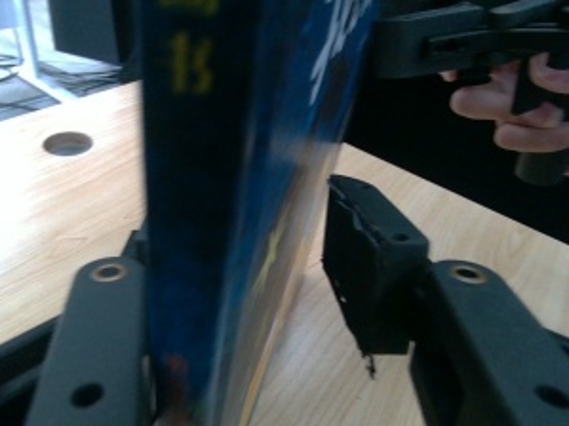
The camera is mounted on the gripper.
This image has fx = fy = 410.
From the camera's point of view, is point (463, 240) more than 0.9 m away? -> no
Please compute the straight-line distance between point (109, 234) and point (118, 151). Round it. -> about 0.13 m
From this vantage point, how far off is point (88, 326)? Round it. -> about 0.06 m
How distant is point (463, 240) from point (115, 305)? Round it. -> about 0.39 m
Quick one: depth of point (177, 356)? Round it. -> about 0.06 m
